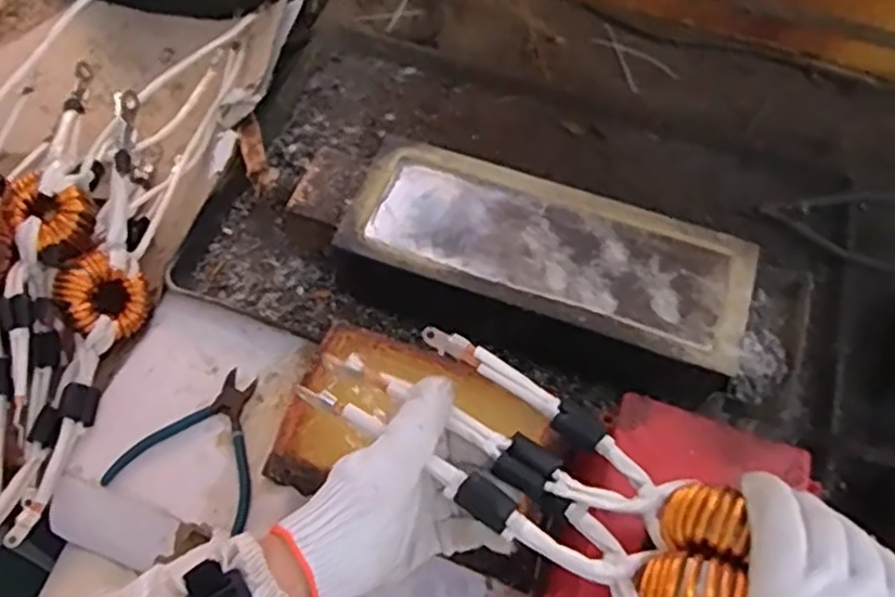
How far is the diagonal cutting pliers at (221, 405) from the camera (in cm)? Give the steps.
Edges: (100, 482), (257, 380)
Real size across the line of sight ≈ 15.7 cm
Apparent size = √((257 - 100)² + (482 - 380)²) = 187 px
Focal length ≈ 740 px
Depth = focal length × real size / apparent size = 740 × 15.7 / 187 = 62.1 cm
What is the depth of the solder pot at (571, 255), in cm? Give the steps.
Edges: (353, 198), (748, 315)
Real size across the line of sight ≈ 36.9 cm
Apparent size = √((748 - 353)² + (315 - 198)²) = 412 px
Depth = focal length × real size / apparent size = 740 × 36.9 / 412 = 66.3 cm
